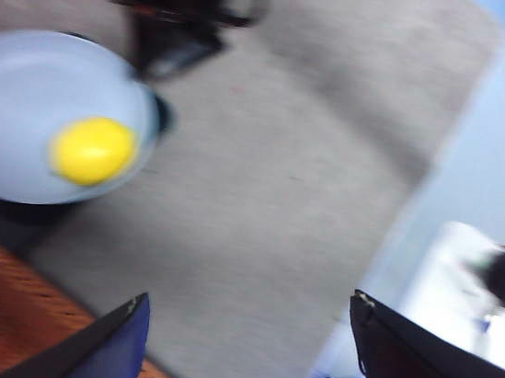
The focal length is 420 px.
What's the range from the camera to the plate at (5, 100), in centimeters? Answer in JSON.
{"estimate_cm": 44.4}

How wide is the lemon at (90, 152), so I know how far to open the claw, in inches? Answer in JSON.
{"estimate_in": 3.2}

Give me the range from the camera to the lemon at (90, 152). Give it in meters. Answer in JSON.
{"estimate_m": 0.386}

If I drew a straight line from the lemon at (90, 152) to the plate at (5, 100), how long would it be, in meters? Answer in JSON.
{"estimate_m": 0.141}

